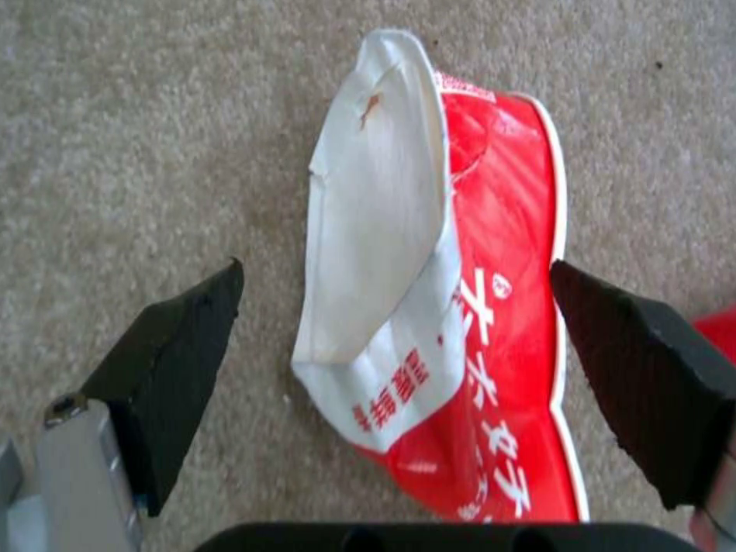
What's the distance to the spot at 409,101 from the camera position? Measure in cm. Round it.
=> around 12 cm
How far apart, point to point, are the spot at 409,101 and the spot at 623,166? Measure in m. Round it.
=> around 0.15 m
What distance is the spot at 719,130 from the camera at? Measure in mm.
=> around 225 mm
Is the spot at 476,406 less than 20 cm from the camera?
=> yes
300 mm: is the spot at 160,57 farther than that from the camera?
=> no
